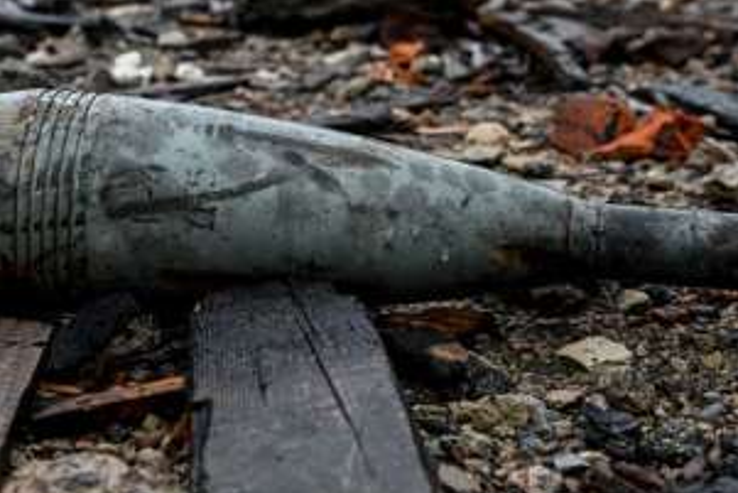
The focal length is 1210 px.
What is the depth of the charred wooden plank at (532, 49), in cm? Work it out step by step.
Edge pixels: (481, 9), (585, 87)
Actual span ≈ 15.3 cm
Span in pixels = √((585 − 481)² + (87 − 9)²) = 130 px
Depth = focal length × actual span ÷ span in pixels = 1210 × 15.3 ÷ 130 = 142.4 cm
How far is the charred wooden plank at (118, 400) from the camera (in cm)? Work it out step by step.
Edge pixels: (31, 415), (188, 384)
Actual span ≈ 8.5 cm
Span in pixels = √((188 − 31)² + (415 − 384)²) = 160 px
Depth = focal length × actual span ÷ span in pixels = 1210 × 8.5 ÷ 160 = 64.3 cm
